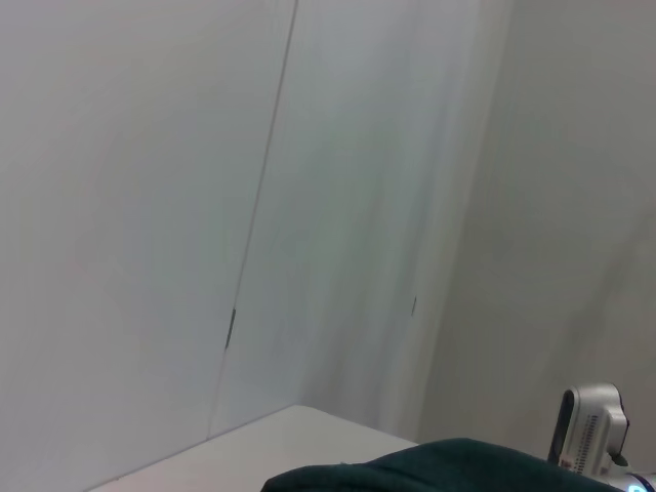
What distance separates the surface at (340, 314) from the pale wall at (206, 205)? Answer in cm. Roughly 42.5 cm in a straight line.
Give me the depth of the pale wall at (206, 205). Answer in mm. Approximately 575 mm.
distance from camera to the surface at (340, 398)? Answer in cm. It's 103.5 cm away.
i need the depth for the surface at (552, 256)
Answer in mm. Somewhere near 1605 mm.
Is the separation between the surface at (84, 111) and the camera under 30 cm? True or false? false
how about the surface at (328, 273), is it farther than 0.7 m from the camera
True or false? true
